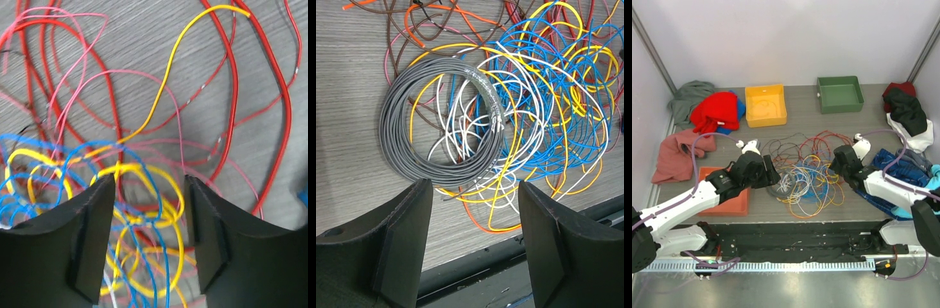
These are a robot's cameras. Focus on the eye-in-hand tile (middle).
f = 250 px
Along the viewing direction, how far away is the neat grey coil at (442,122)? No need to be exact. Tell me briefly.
240 millimeters.

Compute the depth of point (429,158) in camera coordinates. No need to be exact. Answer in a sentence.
The depth is 249 millimeters.

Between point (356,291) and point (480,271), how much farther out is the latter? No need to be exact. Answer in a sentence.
That's about 260 millimeters.

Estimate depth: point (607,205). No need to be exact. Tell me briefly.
Around 437 millimeters.

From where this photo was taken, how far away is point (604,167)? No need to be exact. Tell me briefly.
Estimated at 382 millimeters.

